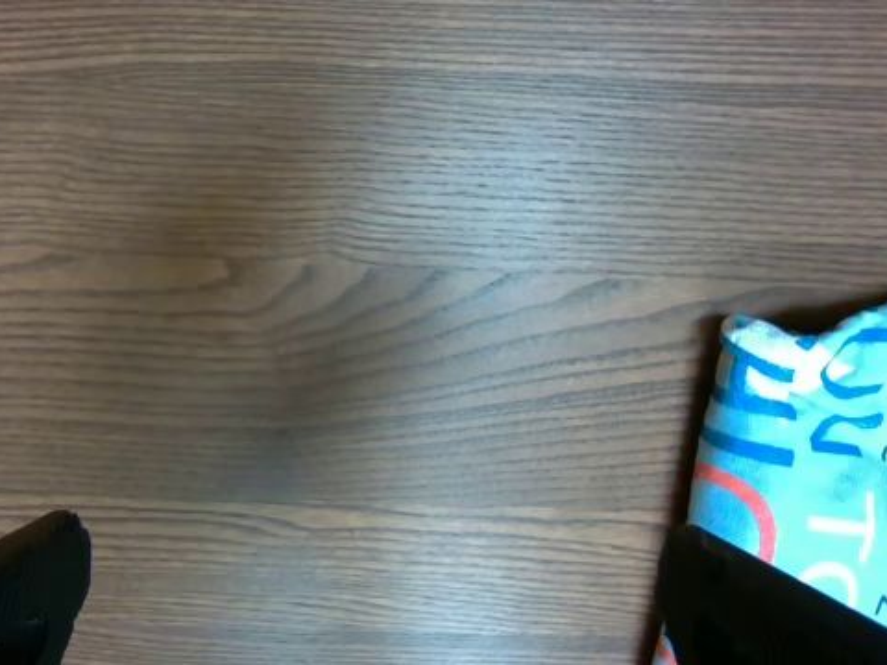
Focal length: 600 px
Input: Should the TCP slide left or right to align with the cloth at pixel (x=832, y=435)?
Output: My answer: right.
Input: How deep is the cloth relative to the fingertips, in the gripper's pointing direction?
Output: Something like 14.7 cm.
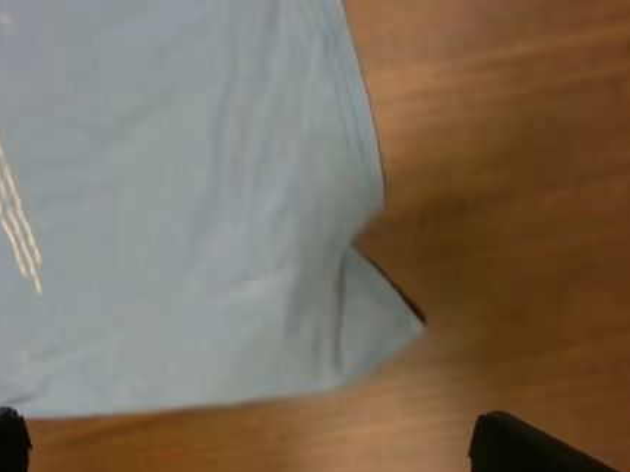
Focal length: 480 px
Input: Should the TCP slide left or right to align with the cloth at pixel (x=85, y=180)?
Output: My answer: left.
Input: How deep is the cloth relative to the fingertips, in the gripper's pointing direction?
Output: Something like 23.8 cm.
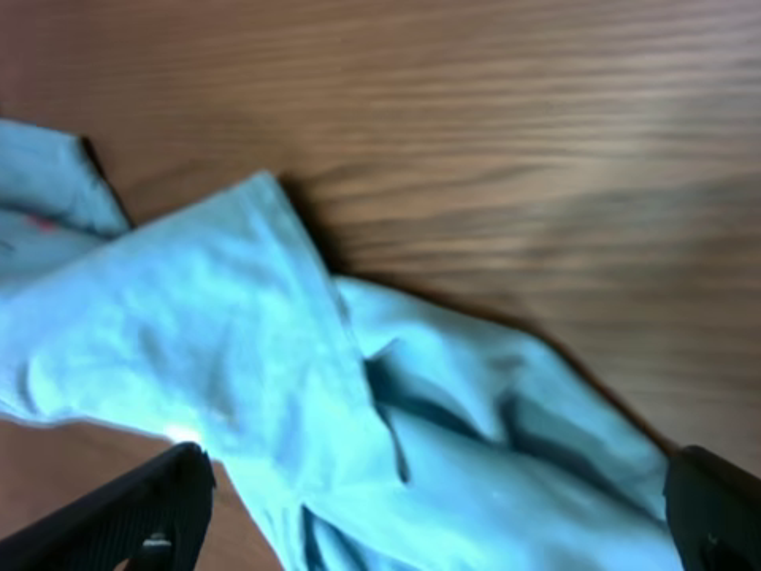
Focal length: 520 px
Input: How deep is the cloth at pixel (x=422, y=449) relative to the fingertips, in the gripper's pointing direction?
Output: Something like 8.8 cm.
